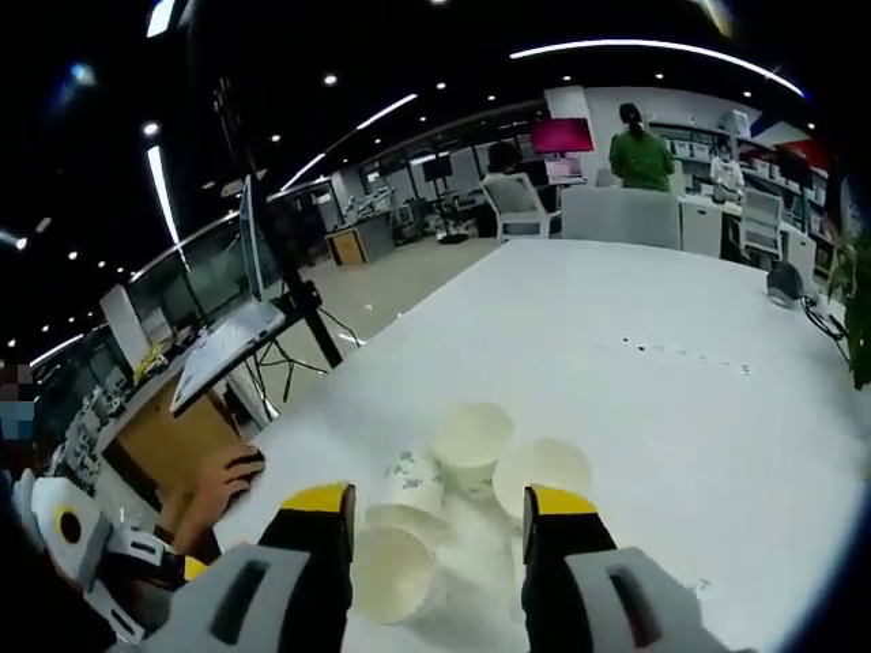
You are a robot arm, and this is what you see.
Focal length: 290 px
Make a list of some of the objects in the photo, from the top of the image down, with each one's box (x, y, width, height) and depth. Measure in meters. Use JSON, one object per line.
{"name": "monitor", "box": [531, 118, 62, 36], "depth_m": 1.865}
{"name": "monitor", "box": [423, 155, 30, 27], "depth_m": 3.263}
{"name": "gray office chair", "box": [480, 173, 79, 68], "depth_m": 1.739}
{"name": "gray office chair", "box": [562, 186, 120, 64], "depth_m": 0.668}
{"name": "wooden cabinet", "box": [332, 230, 34, 35], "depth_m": 4.198}
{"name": "white paper cup", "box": [431, 403, 83, 95], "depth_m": 0.232}
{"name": "white paper cup", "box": [493, 439, 99, 92], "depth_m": 0.187}
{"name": "white paper cup", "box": [366, 452, 82, 89], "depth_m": 0.210}
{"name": "white paper cup", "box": [351, 526, 95, 98], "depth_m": 0.144}

